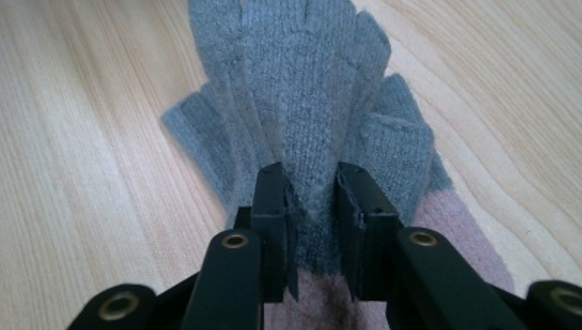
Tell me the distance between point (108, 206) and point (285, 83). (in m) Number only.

0.109

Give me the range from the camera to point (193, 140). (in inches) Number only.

5.8

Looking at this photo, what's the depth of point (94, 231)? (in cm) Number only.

14.3

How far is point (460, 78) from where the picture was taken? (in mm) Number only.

171

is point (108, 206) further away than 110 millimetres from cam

Yes.

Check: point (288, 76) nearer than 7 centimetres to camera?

No.

